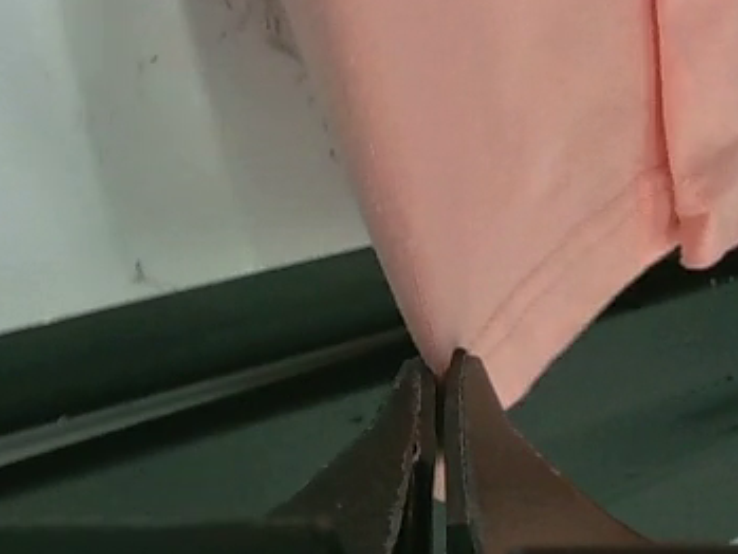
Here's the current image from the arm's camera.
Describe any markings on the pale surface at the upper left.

The pale surface has a few small dark specks and smudges scattered on it.

What distance separates the salmon-pink t-shirt at <607, 22> from the camera? Reply in plain English.

Somewhere near 17.5 centimeters.

the depth at pixel <665, 176>? Reply in plain English.

19.4 centimeters or so.

Tell me whether pixel <578, 3> is closer to the camera than pixel <652, 512>. Write 1 for yes and 0 for no.

1

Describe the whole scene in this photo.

A dark two-fingered gripper at the bottom of the view is holding a corner of a salmon-pink piece of fabric with a stitched hem. The fabric hangs across the upper right, with a pale, smudged surface at the upper left and dark greenish surfaces below it.

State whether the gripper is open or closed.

The gripper is closed, with its finger tips pinched together on the fabric.

